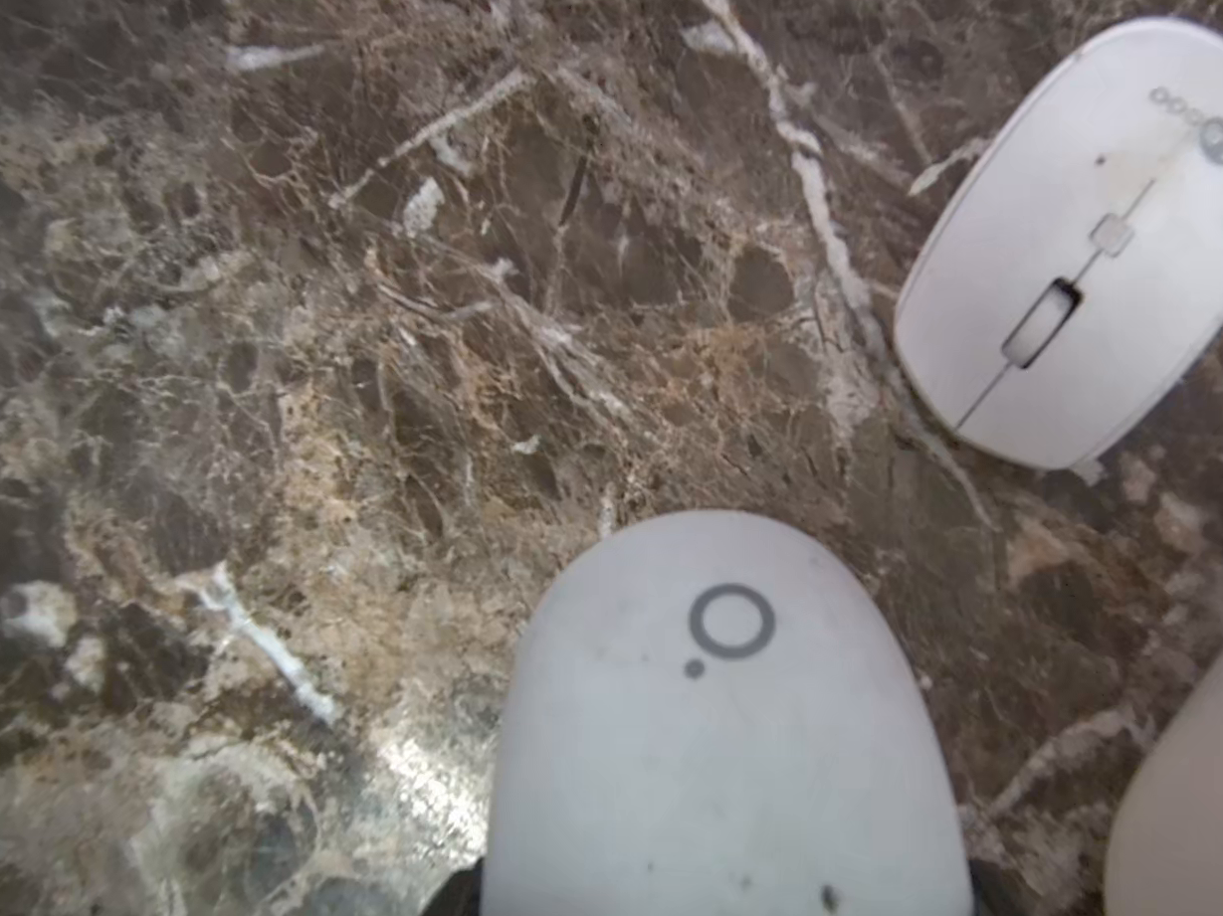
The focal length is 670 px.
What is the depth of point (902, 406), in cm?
15.7
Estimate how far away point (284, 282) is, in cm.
15.5
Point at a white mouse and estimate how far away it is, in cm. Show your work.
Location: (1106, 234)
Edge pixels: (982, 158), (1219, 327)
Span in pixels = √((1219 - 982)² + (327 - 158)²) = 291 px
Actual span ≈ 5.9 cm
Depth = focal length · actual span / span in pixels = 670 · 5.9 / 291 = 13.6 cm
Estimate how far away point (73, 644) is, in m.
0.146
